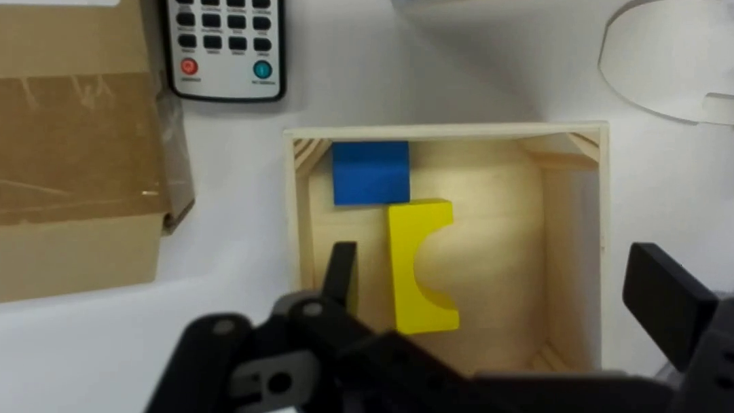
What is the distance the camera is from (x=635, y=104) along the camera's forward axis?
256mm

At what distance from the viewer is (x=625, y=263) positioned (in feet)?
0.923

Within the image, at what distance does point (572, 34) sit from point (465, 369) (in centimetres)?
18.7

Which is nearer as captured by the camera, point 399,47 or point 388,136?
point 388,136

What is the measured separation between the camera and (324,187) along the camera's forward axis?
250 millimetres

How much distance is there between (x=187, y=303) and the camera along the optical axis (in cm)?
26.9

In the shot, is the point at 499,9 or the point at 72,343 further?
the point at 72,343

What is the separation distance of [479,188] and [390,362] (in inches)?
6.96

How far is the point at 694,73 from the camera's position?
249mm

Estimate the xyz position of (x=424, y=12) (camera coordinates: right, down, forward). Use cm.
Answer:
(2.7, -9.3, 23.7)

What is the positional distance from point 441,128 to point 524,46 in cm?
8.6

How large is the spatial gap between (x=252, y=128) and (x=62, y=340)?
0.151 metres

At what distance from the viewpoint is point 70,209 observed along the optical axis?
0.651 feet

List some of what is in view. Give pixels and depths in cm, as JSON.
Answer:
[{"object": "blue block", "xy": [371, 172], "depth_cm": 23.3}, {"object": "small open wooden box", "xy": [597, 234], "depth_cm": 20.6}, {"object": "remote", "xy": [225, 26], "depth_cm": 21.4}, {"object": "yellow block", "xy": [402, 264], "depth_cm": 23.0}]

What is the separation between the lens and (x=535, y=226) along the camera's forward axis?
0.259 m

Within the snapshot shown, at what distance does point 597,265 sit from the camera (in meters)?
0.209

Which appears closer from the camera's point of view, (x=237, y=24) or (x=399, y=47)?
(x=237, y=24)

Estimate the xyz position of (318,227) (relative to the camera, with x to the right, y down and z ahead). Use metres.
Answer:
(-0.024, 0.011, 0.254)
